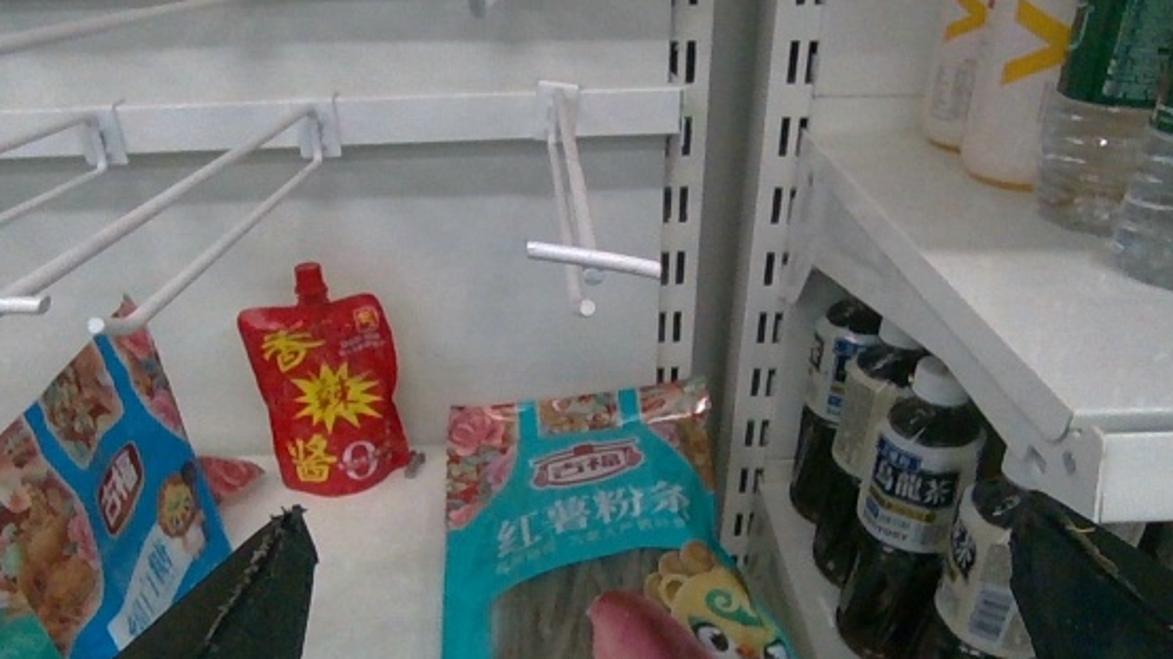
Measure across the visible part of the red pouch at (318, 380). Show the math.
Real size ≈ 9.4 cm
Edge pixels: (262, 396), (395, 359)
Size in the image = √((395 - 262)² + (396 - 359)²) = 138 px
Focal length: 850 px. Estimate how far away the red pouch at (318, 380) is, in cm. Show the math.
Distance = focal length × real size / size in the image = 850 × 9.4 / 138 = 57.9 cm
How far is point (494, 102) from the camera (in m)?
0.525
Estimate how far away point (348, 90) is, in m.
0.529
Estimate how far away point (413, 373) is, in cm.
64.1
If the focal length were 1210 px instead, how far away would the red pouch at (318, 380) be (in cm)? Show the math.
Distance = focal length × real size / size in the image = 1210 × 9.4 / 138 = 82.4 cm
